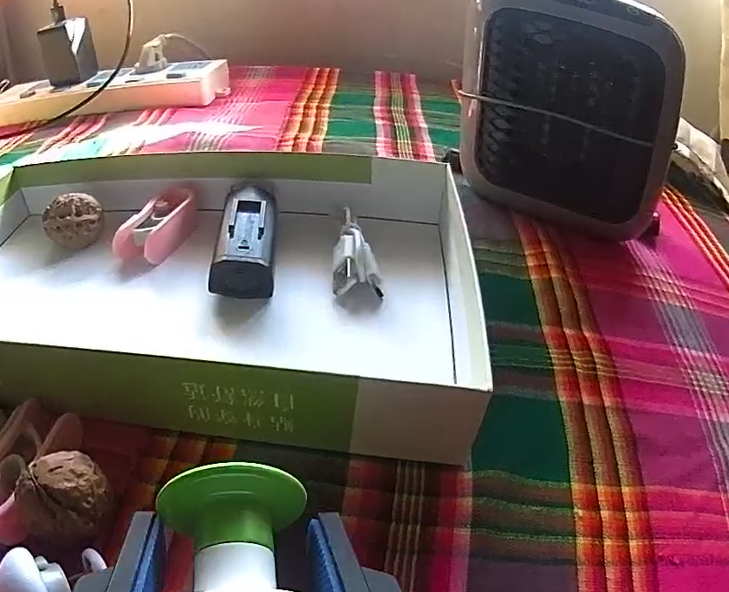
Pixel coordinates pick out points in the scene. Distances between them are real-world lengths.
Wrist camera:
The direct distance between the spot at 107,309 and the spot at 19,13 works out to 621 millimetres.
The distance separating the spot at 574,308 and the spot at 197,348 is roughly 166 millimetres.
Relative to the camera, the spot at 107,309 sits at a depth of 211 millimetres.
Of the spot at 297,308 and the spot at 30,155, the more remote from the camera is the spot at 30,155.
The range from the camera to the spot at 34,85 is 468 millimetres.
